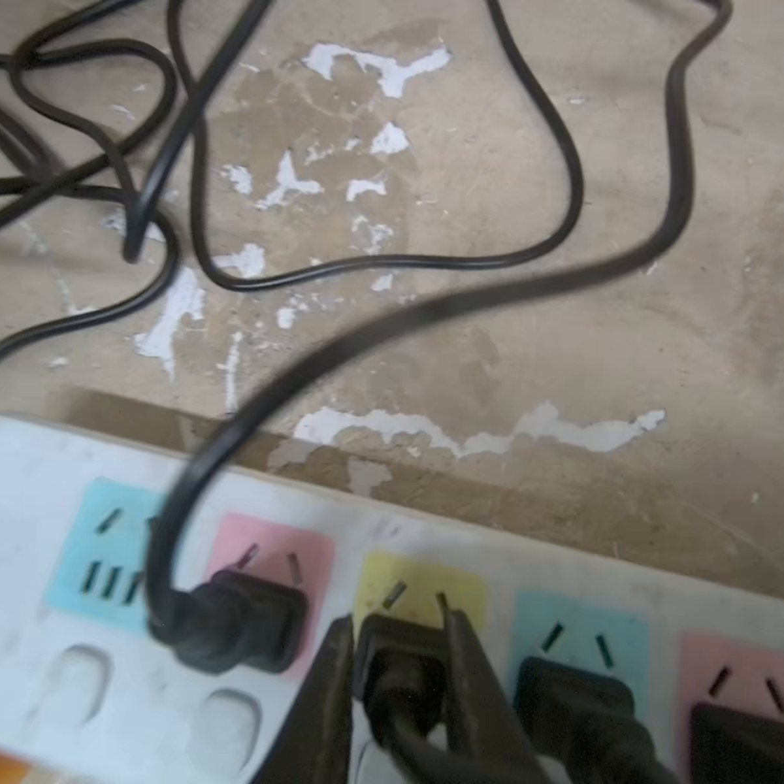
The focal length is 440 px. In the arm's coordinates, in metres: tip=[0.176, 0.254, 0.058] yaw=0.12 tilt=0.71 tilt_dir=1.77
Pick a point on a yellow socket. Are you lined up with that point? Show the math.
Yellow socket: pixel (421, 577)
Going straight down, the gripper lands at: (395, 641)
Gap right in the image: about 0.005 m
Gap up in the image: about 0.009 m
Image right, in the arm's axes = (cos(yaw), sin(yaw)) = (cos(0.12), sin(0.12)) = (0.993, 0.120)
Image up, in the arm's axes = (-sin(yaw), cos(yaw)) = (-0.120, 0.993)
Move = gap right * image right + gap up * image up = 0.005 * (0.993, 0.120) + 0.009 * (-0.120, 0.993) = (0.004, 0.010) m
Target = tip + move = (0.176, 0.254) + (0.004, 0.010) = (0.180, 0.264) m
Length of the move = sqrt(0.004^2 + 0.010^2) = 0.011 m
Lined up (within 0.02 m)? 0.011 < 0.02, so yes
